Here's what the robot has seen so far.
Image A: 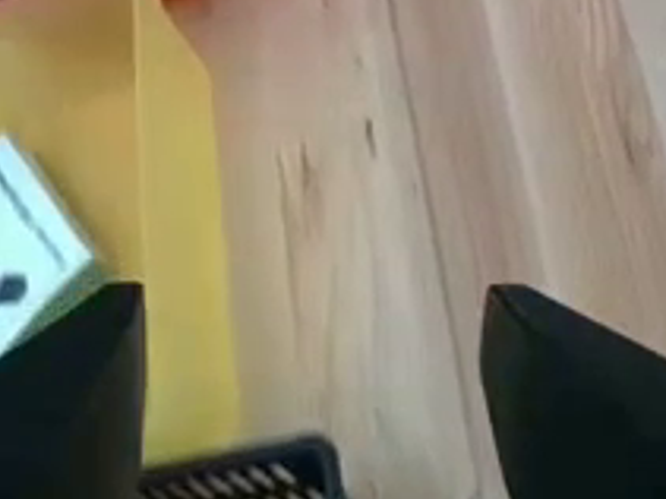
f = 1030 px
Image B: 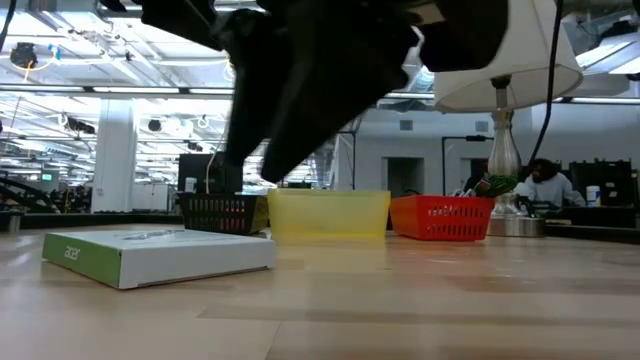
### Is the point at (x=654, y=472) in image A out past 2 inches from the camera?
yep

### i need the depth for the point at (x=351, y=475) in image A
about 13.2 inches

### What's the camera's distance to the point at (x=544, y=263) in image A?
about 13.1 inches

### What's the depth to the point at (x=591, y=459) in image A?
about 3.4 inches

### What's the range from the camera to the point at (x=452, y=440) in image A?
about 12.9 inches

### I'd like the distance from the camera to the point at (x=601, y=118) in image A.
about 13.4 inches

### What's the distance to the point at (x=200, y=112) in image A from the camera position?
about 15.5 inches

